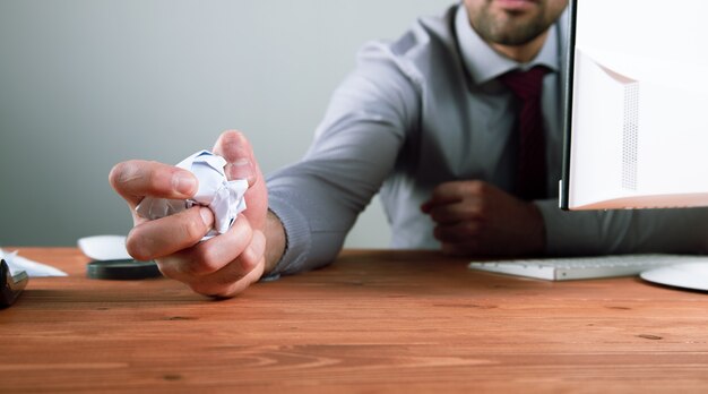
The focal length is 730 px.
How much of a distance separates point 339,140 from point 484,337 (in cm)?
69

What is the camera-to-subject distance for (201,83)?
253 centimetres

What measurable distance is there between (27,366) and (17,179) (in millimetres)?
2238

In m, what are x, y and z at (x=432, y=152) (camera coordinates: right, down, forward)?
(0.16, -0.09, 1.47)

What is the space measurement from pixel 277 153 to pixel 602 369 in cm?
216

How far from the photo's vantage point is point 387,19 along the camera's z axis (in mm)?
2641

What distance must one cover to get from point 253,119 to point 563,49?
1311 mm

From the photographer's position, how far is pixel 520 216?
125 centimetres

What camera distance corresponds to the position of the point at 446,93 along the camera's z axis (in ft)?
4.69

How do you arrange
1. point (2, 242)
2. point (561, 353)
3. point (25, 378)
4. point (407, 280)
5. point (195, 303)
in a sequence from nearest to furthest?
point (25, 378), point (561, 353), point (195, 303), point (407, 280), point (2, 242)

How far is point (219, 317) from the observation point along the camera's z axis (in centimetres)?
64

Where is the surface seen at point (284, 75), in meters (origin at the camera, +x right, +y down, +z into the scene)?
(-0.25, -0.43, 2.57)

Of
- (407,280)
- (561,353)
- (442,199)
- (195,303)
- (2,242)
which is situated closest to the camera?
(561,353)

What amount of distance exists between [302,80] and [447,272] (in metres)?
1.69

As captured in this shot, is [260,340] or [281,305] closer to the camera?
[260,340]

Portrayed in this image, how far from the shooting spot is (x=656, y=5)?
832mm

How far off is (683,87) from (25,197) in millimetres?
2257

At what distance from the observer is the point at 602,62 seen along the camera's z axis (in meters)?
0.80

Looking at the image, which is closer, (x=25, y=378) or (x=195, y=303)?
(x=25, y=378)

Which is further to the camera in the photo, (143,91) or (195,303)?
(143,91)

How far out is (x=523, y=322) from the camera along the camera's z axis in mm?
642

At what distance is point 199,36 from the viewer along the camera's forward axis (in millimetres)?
2529

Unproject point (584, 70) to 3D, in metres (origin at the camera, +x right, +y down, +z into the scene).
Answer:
(0.25, -0.14, 0.80)
